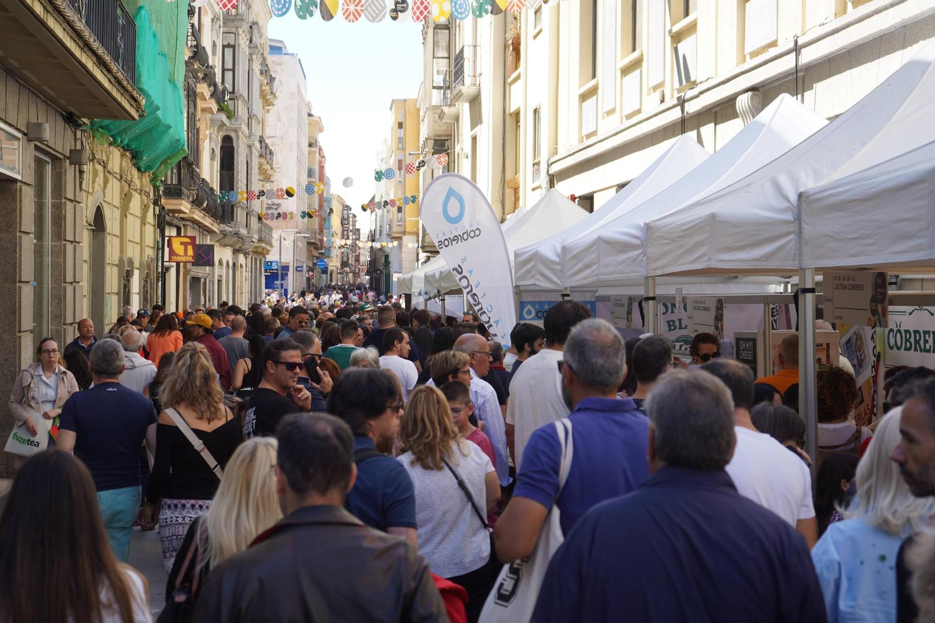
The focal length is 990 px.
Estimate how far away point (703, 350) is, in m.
7.766
